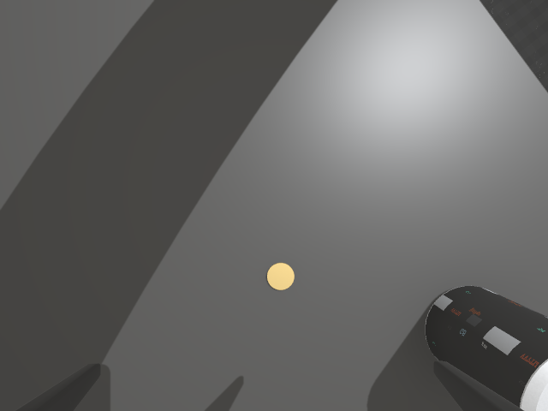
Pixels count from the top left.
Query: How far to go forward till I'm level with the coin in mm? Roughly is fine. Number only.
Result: 173
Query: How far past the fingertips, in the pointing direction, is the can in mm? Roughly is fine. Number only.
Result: 90
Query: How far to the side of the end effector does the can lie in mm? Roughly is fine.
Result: 124 right
